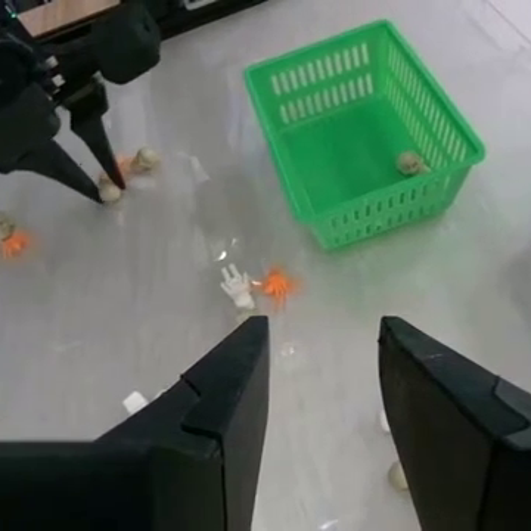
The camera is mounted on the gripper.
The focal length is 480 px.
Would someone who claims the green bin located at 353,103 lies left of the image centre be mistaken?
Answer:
yes
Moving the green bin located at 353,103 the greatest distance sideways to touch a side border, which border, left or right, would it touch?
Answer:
left
